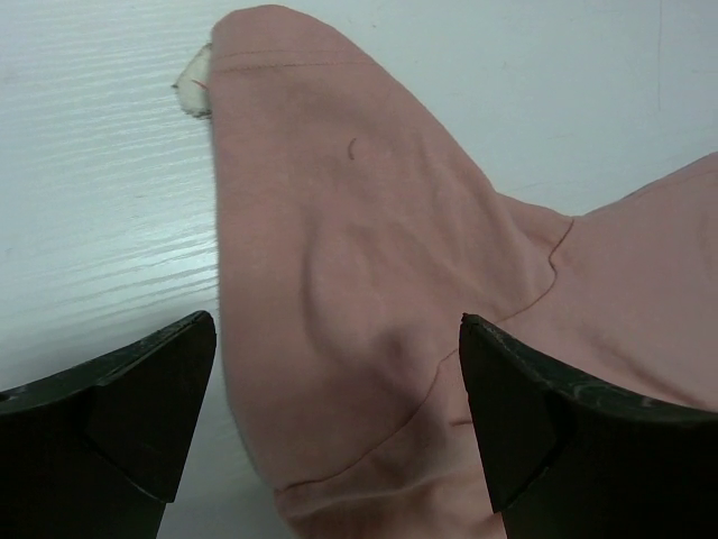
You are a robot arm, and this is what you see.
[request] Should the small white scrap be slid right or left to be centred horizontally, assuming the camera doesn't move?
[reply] right
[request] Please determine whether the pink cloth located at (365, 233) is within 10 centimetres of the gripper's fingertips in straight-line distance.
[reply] yep
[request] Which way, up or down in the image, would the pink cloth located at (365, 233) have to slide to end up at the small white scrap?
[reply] up
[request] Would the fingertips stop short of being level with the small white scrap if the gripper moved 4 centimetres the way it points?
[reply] yep
